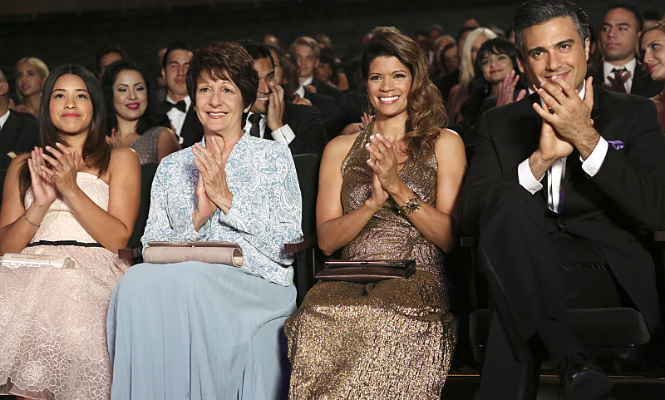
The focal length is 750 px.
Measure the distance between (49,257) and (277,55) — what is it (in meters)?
2.31

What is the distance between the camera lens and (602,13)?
330 inches

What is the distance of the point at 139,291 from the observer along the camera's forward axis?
99.8 inches

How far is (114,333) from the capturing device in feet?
8.68

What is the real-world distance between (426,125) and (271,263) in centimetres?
80

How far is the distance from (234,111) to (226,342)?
95 centimetres

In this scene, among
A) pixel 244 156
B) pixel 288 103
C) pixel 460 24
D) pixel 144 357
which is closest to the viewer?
pixel 144 357

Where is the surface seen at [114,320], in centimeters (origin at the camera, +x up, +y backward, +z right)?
(-43, -265, -77)

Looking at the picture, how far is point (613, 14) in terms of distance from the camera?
17.0 ft

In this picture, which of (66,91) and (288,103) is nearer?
(66,91)

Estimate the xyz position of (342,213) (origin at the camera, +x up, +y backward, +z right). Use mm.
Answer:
(-52, -2957, 41)

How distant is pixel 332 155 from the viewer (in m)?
3.00

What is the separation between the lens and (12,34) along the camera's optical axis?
940 centimetres

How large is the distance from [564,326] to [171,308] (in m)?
1.28

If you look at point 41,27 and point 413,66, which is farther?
point 41,27

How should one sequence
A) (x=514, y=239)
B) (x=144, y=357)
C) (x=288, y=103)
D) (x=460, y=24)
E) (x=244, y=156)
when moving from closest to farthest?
1. (x=514, y=239)
2. (x=144, y=357)
3. (x=244, y=156)
4. (x=288, y=103)
5. (x=460, y=24)

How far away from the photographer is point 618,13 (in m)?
5.15

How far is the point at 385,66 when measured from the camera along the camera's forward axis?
2936mm

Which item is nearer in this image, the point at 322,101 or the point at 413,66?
the point at 413,66

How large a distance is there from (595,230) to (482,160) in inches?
17.4

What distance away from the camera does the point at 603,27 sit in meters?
5.16

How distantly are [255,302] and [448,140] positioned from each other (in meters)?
0.95

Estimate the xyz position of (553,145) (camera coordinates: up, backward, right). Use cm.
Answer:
(17, -230, 68)
